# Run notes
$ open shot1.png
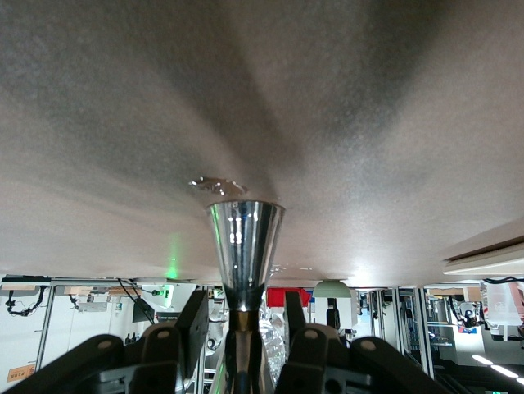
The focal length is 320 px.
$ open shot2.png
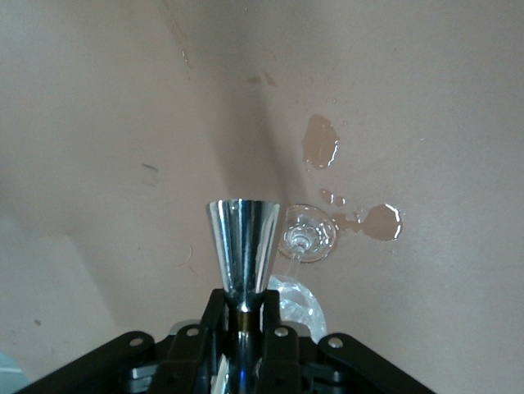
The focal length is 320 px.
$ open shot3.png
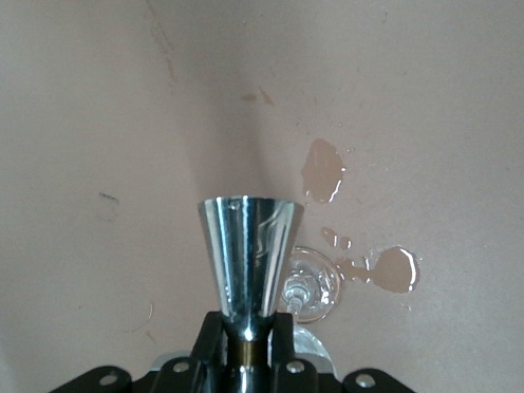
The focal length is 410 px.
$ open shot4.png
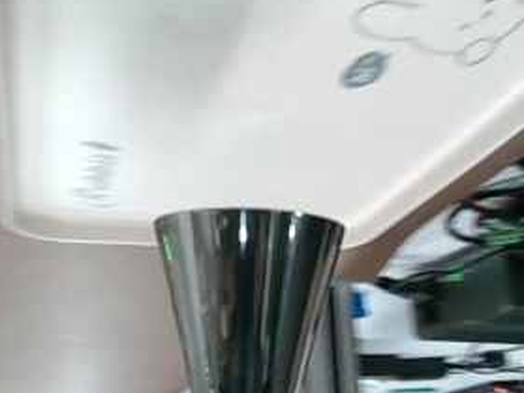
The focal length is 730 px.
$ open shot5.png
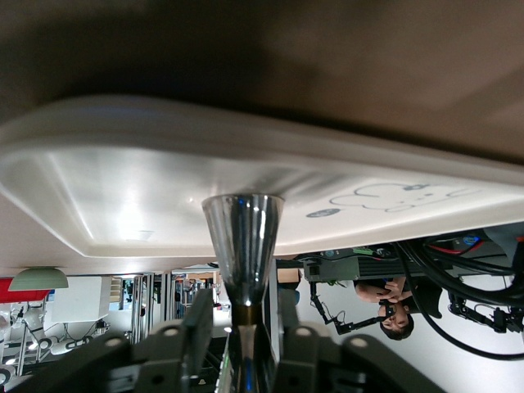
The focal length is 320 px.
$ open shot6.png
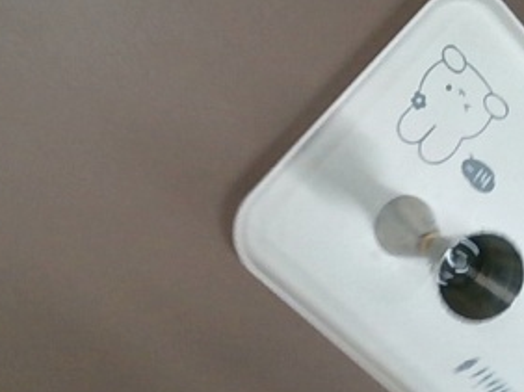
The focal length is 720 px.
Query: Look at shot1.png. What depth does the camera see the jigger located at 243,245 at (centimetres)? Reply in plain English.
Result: Roughly 15.0 cm.
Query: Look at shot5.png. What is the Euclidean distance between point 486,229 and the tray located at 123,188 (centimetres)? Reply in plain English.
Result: 28.4 cm
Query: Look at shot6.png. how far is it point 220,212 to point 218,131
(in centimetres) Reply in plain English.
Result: They're about 4.9 cm apart.
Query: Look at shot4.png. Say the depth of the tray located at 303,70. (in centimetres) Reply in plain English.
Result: About 29.4 cm.
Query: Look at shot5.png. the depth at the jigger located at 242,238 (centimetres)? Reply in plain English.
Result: Somewhere near 13.3 cm.
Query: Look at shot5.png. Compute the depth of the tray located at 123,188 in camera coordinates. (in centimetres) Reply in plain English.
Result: Looks like 11.5 cm.
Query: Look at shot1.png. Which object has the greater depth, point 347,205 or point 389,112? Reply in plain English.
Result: Point 347,205, I'd say.
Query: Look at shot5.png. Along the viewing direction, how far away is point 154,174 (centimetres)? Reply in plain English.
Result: Around 10.2 cm.
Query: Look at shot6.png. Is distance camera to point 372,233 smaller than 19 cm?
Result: Nope.
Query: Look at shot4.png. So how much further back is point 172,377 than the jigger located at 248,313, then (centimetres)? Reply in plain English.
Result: By about 98.9 cm.
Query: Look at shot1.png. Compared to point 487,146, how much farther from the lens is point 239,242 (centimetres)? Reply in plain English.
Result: It's 6.1 cm farther away.
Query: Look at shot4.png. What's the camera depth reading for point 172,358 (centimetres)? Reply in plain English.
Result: That's 95.5 cm.
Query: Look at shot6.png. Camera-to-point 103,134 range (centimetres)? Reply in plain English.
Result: I'd say 42.4 cm.
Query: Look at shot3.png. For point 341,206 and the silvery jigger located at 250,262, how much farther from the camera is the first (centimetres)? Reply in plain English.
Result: My estimate is 19.0 cm.
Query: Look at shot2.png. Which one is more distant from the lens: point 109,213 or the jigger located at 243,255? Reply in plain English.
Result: Point 109,213, by depth.
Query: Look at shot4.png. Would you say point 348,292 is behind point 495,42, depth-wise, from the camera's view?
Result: Yep.
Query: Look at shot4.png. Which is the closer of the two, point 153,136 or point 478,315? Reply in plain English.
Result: That's point 153,136.
